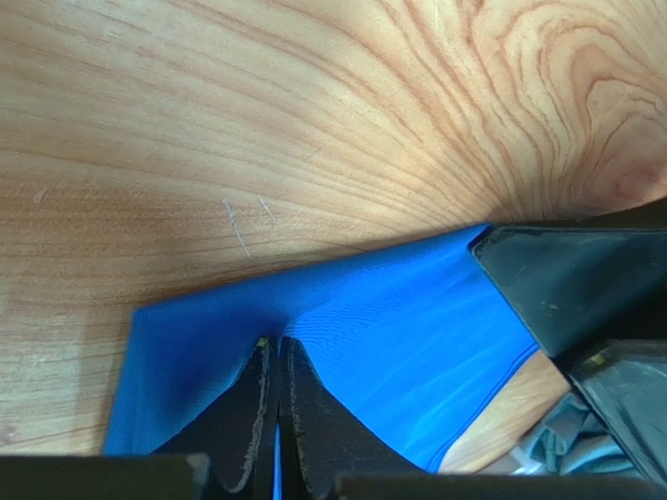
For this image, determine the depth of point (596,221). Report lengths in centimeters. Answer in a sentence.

I'd estimate 20.2 cm.

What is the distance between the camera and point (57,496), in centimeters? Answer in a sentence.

That's 3.0 cm.

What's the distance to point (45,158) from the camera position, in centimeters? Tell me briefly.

Roughly 7.9 cm.

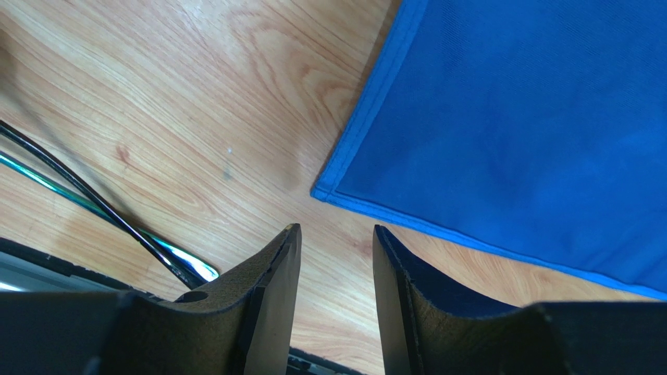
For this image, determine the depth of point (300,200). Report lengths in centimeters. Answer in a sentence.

I'd estimate 17.1 cm.

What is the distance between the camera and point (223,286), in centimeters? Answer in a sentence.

That's 8.0 cm.

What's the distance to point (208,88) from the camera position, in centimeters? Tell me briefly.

Roughly 13.3 cm.

